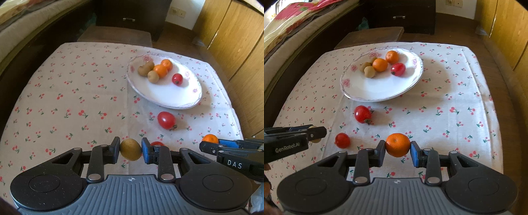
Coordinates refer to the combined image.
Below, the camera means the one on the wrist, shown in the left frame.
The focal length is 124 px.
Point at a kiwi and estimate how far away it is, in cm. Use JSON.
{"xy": [130, 149], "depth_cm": 13.9}
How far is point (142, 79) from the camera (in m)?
0.28
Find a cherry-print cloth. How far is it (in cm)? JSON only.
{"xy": [74, 102], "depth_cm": 22.4}
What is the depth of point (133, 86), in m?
0.23
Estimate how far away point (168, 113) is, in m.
0.22
